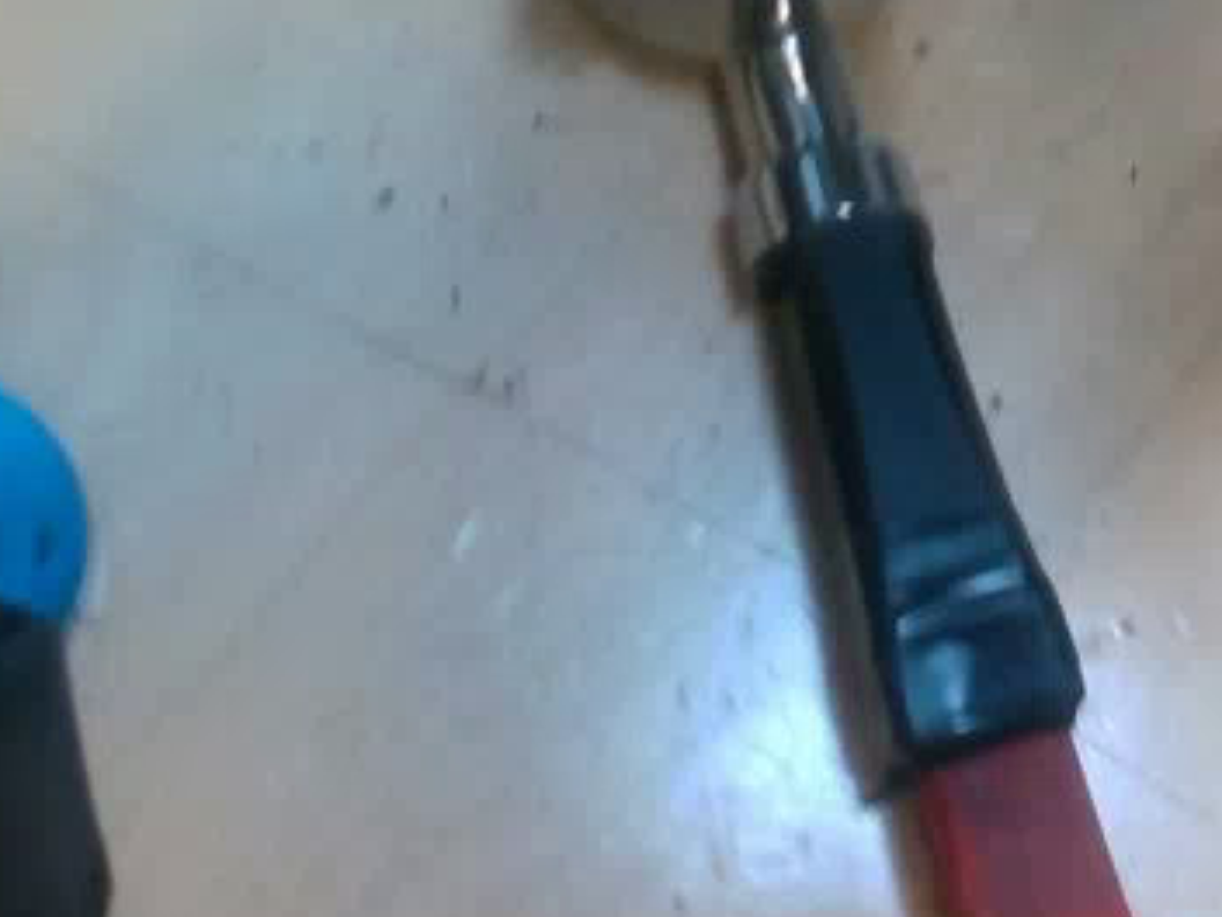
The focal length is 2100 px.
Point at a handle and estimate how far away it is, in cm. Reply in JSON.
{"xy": [970, 647], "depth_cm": 26.8}
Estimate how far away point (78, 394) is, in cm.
29.2
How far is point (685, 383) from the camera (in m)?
0.299
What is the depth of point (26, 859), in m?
0.110
